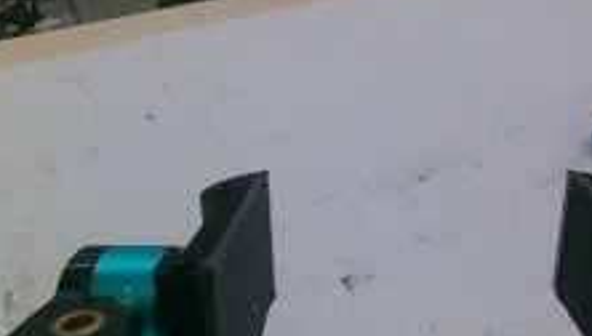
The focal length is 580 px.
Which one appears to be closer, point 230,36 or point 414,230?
point 414,230

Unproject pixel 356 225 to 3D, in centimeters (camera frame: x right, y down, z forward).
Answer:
(2.7, 2.6, 25.5)

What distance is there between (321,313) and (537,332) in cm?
8.2

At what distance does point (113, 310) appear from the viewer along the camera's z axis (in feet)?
0.237

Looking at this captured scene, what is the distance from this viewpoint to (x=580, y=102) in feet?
1.100

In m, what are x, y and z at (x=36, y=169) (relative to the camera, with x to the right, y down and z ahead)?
(-0.122, 0.001, 0.291)

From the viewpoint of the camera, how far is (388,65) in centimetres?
37.0

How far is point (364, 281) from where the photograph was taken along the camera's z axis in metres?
0.229

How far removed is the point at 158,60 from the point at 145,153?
97 mm

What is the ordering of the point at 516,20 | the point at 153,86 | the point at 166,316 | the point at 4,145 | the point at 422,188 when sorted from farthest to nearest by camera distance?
the point at 516,20 > the point at 153,86 > the point at 4,145 > the point at 422,188 > the point at 166,316

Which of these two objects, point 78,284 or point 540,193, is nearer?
point 78,284

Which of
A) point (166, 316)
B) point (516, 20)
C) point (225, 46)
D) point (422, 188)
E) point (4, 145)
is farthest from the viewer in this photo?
point (516, 20)

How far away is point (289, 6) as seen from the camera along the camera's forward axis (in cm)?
44.1

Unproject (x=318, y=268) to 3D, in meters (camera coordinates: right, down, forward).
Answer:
(0.010, 0.041, 0.236)

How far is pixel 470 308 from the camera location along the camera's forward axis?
0.217 meters

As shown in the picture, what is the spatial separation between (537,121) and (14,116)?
11.25 inches

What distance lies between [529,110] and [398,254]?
0.479ft

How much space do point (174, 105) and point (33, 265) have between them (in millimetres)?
125

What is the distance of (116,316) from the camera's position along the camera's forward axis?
0.234 ft

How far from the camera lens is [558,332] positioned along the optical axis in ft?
0.676

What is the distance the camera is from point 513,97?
0.341 m

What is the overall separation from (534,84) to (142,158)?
0.774ft

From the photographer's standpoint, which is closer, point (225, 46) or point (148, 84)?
point (148, 84)
